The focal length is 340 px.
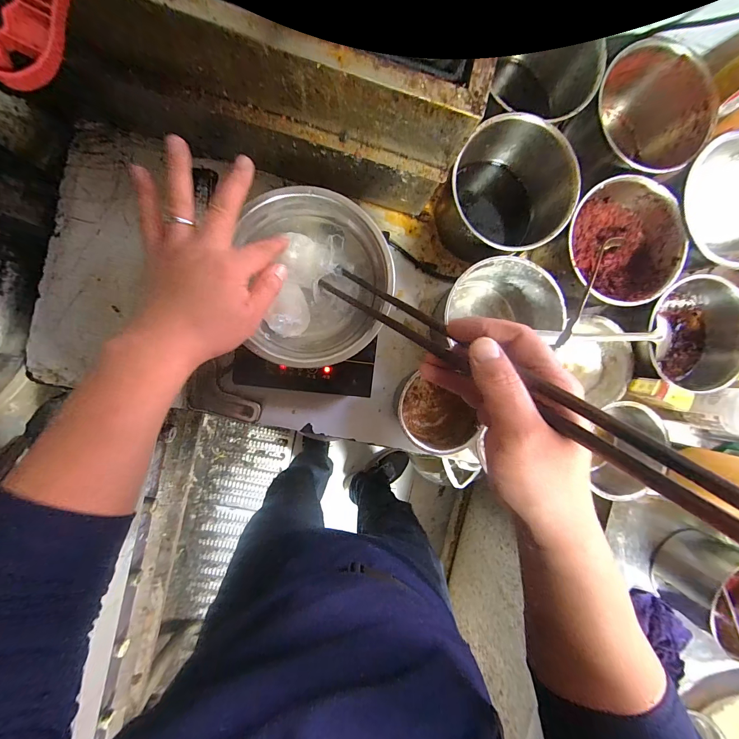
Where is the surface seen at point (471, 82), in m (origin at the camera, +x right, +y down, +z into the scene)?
(0.089, -0.254, 0.302)

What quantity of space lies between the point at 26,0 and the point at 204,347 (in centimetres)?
27.6

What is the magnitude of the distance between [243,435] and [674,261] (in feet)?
4.163

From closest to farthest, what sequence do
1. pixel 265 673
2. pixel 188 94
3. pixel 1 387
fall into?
1. pixel 265 673
2. pixel 188 94
3. pixel 1 387

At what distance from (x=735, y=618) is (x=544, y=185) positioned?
742 millimetres

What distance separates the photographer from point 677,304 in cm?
49.2

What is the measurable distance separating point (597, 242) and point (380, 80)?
14.41 inches

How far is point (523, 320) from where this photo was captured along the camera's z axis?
1.661ft

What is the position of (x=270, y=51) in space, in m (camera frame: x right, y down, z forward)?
(-0.084, -0.268, 0.286)

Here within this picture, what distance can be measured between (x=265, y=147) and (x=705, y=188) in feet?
1.928

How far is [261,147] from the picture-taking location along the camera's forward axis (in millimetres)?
421

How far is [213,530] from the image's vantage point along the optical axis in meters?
1.265

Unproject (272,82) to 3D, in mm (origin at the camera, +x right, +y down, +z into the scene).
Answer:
(-91, -269, 319)

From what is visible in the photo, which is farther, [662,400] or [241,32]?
[662,400]

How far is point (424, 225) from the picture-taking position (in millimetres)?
511

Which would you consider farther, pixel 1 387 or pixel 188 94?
pixel 1 387

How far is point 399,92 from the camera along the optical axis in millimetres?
298

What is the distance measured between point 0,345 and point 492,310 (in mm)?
737

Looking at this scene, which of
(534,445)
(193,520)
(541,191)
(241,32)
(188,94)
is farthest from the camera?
(193,520)

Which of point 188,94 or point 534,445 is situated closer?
point 534,445

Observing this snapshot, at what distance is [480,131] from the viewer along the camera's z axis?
41.5 centimetres

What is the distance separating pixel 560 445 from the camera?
7.52 inches

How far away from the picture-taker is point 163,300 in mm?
267
